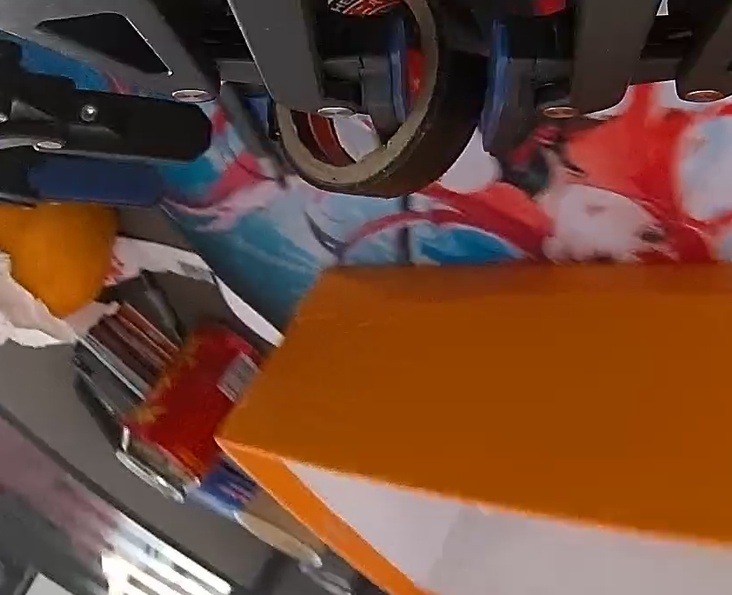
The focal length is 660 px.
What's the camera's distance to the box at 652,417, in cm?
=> About 17.2 centimetres
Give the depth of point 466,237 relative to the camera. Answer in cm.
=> About 26.3 centimetres
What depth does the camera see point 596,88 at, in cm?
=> About 8.8 centimetres
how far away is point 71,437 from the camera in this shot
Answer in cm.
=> About 60.2 centimetres
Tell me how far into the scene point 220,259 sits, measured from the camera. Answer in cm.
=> About 38.1 centimetres
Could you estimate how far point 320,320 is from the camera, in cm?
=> About 29.2 centimetres
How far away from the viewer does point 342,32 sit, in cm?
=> About 9.7 centimetres
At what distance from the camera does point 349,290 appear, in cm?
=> About 29.9 centimetres
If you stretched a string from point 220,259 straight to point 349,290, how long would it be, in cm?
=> About 11.5 centimetres
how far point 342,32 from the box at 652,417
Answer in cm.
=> About 13.6 centimetres
